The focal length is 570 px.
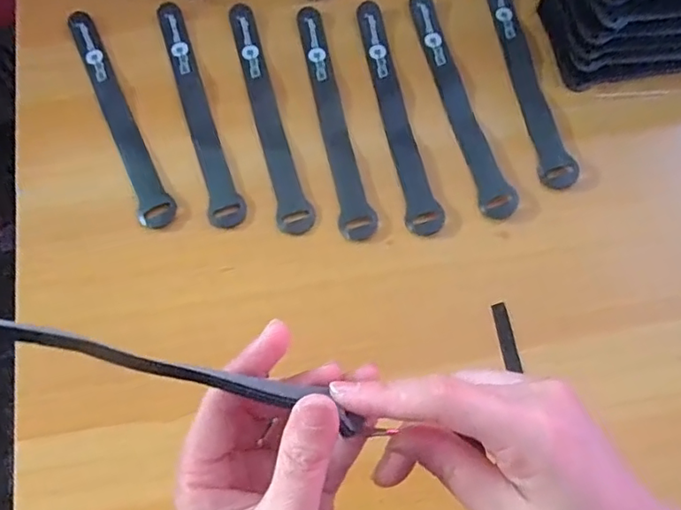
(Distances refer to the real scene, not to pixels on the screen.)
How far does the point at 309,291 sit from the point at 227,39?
0.232 m

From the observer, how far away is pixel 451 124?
438 mm

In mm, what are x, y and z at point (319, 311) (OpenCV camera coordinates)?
(-14, 38, 376)

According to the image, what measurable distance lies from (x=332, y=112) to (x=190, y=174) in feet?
0.384

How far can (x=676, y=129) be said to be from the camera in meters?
0.415

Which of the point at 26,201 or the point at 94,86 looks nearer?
the point at 26,201

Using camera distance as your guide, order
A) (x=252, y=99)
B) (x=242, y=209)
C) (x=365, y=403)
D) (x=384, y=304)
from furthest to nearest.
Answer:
(x=252, y=99) > (x=242, y=209) > (x=384, y=304) > (x=365, y=403)

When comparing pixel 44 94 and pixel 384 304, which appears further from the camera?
pixel 44 94

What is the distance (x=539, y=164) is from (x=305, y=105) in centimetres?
18.2

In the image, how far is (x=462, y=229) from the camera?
0.400m

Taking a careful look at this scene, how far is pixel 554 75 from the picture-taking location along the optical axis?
0.452 metres

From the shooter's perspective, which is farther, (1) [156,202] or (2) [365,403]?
(1) [156,202]

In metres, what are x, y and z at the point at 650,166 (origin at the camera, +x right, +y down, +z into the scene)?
(0.222, -0.063, 0.410)

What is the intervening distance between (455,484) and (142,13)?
1.468ft

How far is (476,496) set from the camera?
0.218 meters

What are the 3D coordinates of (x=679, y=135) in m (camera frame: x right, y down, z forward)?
(0.245, -0.086, 0.414)

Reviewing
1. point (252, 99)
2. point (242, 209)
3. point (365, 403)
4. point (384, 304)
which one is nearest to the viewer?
point (365, 403)

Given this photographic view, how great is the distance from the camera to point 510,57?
18.23 inches

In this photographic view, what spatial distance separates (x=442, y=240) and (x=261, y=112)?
17.3cm

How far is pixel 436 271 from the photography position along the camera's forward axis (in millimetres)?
386

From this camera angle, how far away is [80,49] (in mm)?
475

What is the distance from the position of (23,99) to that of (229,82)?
16.0cm

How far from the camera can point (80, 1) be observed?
0.494 metres
